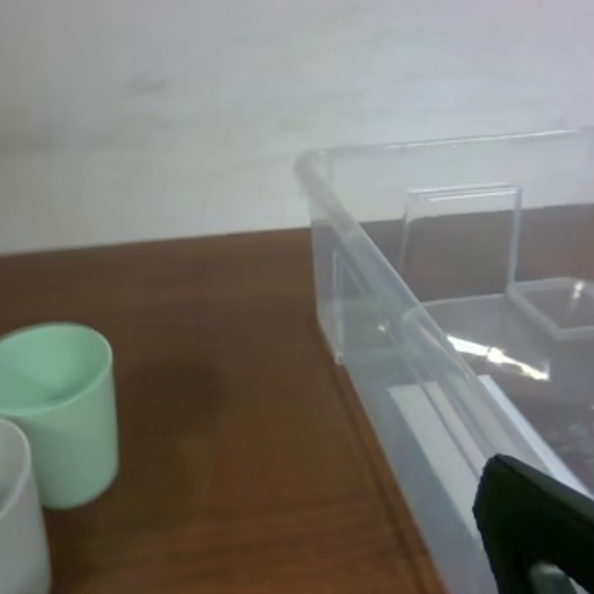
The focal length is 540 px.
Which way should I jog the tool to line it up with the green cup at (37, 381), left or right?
left

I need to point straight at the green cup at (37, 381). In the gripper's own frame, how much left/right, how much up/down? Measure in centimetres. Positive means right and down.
[-11.6, 11.6]

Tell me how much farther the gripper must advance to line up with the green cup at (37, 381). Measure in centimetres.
19.9

